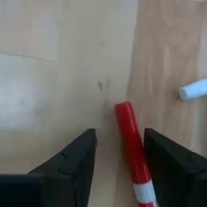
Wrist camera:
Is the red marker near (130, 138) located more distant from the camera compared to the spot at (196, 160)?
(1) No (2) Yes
(2) Yes
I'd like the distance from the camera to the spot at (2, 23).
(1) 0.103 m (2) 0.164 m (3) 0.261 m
(1) 0.103 m
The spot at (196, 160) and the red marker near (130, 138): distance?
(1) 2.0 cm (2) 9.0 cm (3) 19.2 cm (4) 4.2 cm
(4) 4.2 cm
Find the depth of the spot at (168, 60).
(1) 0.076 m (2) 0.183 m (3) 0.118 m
(3) 0.118 m
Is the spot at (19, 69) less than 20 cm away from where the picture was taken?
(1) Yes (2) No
(1) Yes
